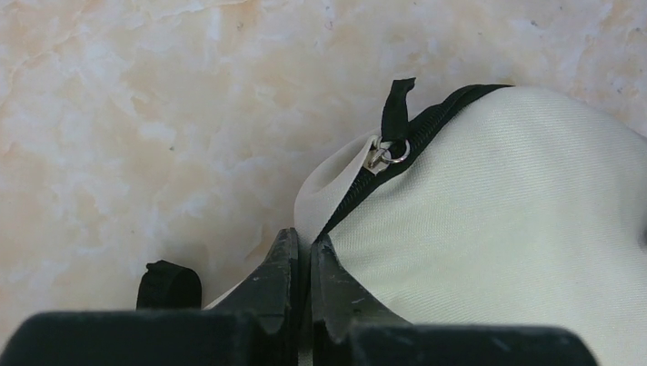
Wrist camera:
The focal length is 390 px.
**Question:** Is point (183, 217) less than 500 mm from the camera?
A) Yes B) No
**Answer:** A) Yes

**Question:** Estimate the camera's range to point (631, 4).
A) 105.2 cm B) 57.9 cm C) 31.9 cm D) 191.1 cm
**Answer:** C) 31.9 cm

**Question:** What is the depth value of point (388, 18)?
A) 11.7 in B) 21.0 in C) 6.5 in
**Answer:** A) 11.7 in

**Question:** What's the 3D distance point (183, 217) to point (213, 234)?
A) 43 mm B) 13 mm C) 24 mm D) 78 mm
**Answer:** C) 24 mm

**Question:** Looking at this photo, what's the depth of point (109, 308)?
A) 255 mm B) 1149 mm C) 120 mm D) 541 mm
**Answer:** A) 255 mm

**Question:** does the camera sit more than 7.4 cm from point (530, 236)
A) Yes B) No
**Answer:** A) Yes

